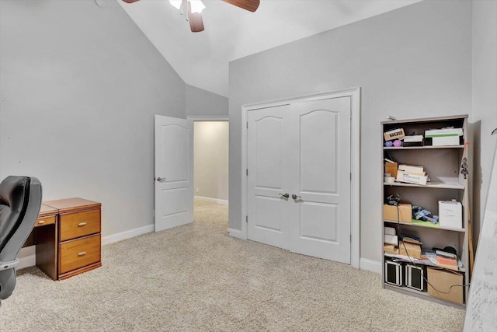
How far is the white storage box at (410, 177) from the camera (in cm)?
241.8
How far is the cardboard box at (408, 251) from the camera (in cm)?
243.4
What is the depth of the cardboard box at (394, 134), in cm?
249.4
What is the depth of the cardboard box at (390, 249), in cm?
249.6
